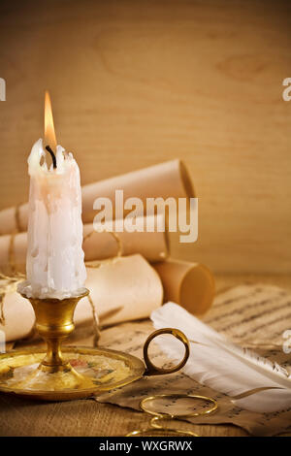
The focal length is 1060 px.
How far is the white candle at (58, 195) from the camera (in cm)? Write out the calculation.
Edge pixels: (47, 91), (41, 298)
Physical size ≈ 15.1 cm
Size in pixels = √((47 − 41)² + (298 − 91)²) = 207 px
Distance from the camera = focal length × physical size / size in pixels = 1060 × 15.1 / 207 = 77.3 cm
